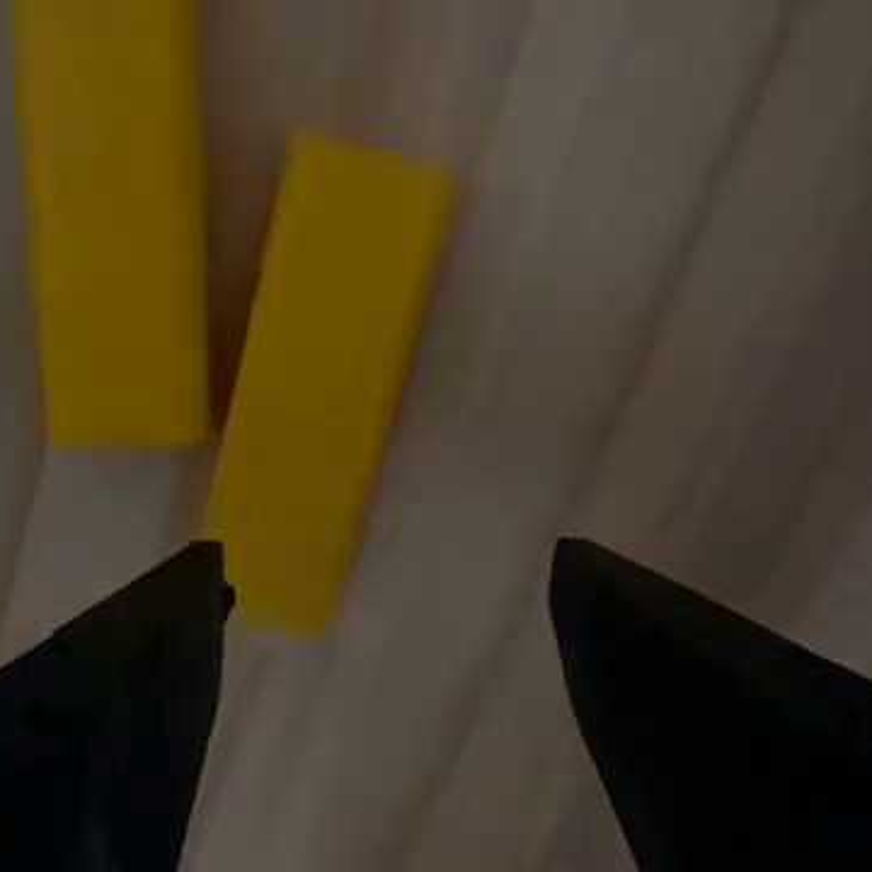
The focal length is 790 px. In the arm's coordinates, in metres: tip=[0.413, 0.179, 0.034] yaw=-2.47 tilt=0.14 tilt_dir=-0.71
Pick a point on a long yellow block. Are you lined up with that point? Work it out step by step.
Long yellow block: pixel (364, 204)
Going straight down, the gripper lands at: (392, 517)
Offset right in the image: about -0.005 m
Offset up in the image: about 0.051 m
Image right, in the arm's axes = (cos(yaw), sin(yaw)) = (cos(-2.47), sin(-2.47)) = (-0.783, -0.622)
Image up, in the arm's axes = (-sin(yaw), cos(yaw)) = (0.622, -0.783)
Move = offset right * image right + offset up * image up = -0.005 * (-0.783, -0.622) + 0.051 * (0.622, -0.783) = (0.036, -0.037) m
New position = tip + move = (0.413, 0.179) + (0.036, -0.037) = (0.449, 0.142) m
Distance to move = sqrt(0.036^2 + (-0.037)^2) = 0.052 m
Lined up (within 0.02 m)? 0.052 >= 0.02, so no
